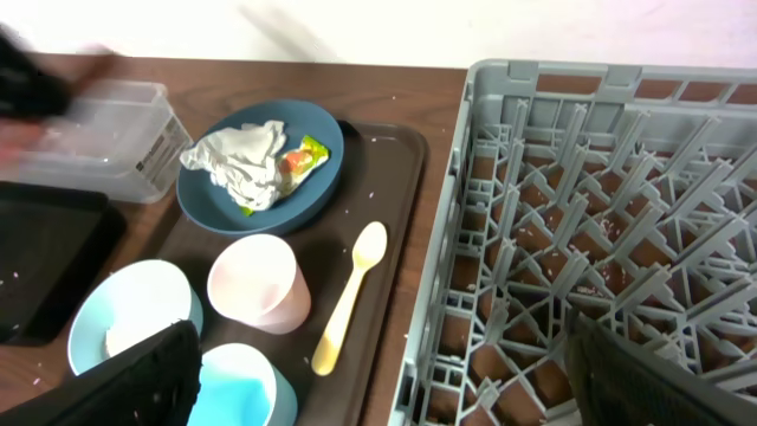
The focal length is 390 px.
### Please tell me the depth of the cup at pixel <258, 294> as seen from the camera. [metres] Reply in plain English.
The depth is 0.368 m.

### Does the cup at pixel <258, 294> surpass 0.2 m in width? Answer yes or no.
No

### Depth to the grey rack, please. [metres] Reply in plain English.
Approximately 0.380 m.

